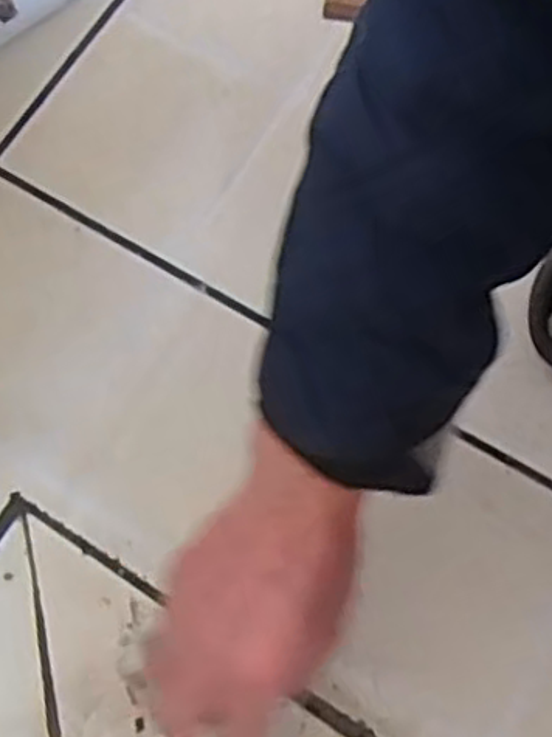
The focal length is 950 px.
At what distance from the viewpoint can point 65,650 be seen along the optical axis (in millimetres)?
539

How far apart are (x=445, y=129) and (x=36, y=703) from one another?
388mm

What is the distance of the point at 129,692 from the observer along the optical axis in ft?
1.742

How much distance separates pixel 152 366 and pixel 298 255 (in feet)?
0.740

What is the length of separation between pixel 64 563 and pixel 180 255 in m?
0.206

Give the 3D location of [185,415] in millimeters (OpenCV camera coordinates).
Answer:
(-56, 28, 583)

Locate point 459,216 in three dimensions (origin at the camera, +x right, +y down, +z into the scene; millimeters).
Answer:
(68, -57, 351)

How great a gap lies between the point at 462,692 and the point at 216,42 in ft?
1.477

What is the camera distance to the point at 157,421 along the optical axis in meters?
0.582

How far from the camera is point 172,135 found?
2.078ft

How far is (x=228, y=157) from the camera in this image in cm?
62.8

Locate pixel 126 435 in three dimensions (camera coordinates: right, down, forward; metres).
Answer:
(-0.092, 0.040, 0.578)

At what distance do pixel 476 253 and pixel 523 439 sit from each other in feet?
0.748

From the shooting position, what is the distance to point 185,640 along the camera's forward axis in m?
0.437

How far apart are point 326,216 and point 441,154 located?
0.054 metres

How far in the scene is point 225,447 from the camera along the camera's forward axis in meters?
0.581

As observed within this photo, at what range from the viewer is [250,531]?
0.438m

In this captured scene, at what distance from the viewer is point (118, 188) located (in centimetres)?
62.1
